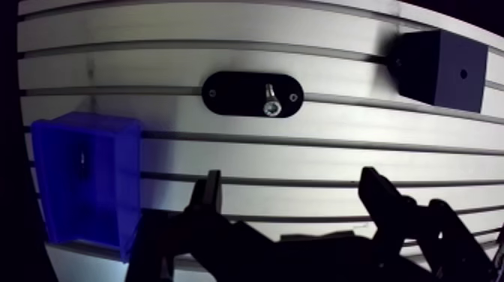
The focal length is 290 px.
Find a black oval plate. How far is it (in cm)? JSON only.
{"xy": [224, 94], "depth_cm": 28.7}
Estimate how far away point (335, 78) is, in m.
0.29
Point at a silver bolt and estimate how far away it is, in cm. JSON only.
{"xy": [268, 101], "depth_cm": 24.6}
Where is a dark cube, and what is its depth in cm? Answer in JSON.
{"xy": [435, 67], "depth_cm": 22.1}
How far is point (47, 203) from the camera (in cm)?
26.1
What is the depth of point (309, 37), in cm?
28.0
